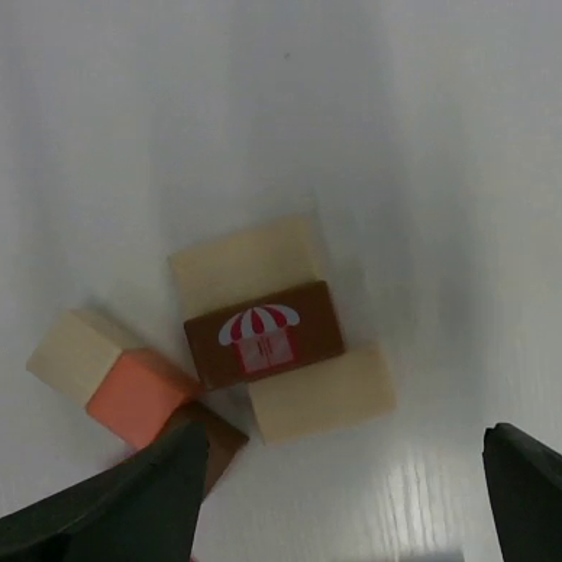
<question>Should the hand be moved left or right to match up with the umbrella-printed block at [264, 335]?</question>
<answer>Left.</answer>
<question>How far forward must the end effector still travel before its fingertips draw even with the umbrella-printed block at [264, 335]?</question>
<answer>0.074 m.</answer>
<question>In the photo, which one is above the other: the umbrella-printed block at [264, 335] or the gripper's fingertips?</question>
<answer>The umbrella-printed block at [264, 335].</answer>
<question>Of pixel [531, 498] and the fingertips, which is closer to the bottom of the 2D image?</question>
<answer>Pixel [531, 498].</answer>
